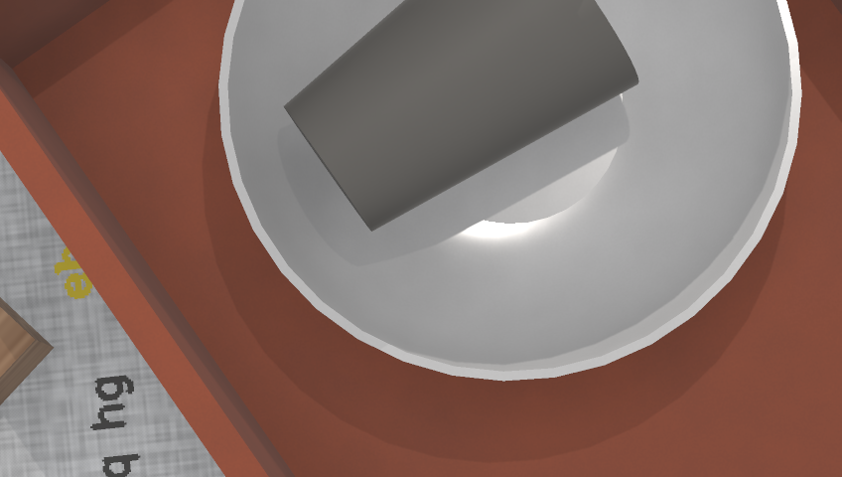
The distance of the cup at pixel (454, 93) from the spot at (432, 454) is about 5 inches.
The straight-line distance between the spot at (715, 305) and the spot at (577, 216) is 2 inches.
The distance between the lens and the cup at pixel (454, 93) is 37 inches.
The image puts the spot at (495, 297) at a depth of 39 inches.
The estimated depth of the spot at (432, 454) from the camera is 39 inches.
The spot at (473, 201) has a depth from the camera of 39 inches.
